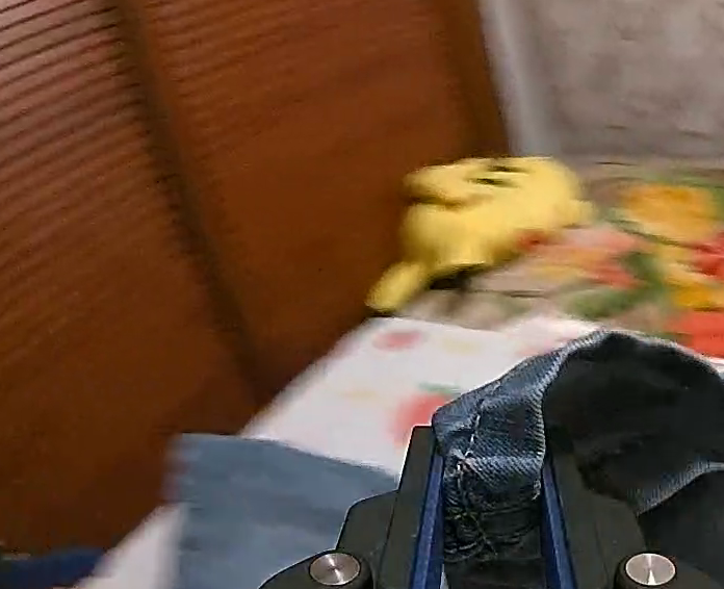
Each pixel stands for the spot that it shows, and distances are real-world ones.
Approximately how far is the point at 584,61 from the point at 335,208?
1.551m

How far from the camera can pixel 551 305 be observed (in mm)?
1148

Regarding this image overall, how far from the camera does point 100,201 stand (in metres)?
0.936

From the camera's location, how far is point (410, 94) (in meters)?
1.411

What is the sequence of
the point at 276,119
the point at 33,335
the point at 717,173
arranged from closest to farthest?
the point at 33,335 → the point at 276,119 → the point at 717,173

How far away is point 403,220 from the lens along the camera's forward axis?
143.4 centimetres

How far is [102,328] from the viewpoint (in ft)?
3.143

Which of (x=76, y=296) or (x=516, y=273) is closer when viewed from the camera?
(x=76, y=296)

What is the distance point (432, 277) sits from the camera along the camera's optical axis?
4.488 feet

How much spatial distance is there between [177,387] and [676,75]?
6.560ft

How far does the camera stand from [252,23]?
109.0cm

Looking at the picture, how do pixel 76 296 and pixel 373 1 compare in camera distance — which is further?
pixel 373 1

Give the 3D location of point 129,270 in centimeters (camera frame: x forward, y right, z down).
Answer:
(98.4, -35.8, -3.7)

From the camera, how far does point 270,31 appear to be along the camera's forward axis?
3.699 ft

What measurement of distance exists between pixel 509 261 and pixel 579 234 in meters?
0.188

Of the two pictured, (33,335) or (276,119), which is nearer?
(33,335)

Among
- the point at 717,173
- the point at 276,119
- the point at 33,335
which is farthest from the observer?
the point at 717,173

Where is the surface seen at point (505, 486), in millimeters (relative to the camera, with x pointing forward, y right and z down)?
(105, 23, 32)

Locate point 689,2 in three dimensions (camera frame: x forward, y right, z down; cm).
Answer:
(195.7, 109.4, -102.7)

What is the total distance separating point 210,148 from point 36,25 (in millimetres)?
359

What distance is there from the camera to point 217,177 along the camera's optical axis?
108.4 cm

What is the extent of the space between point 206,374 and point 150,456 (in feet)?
0.557

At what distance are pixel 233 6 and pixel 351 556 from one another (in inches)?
44.41
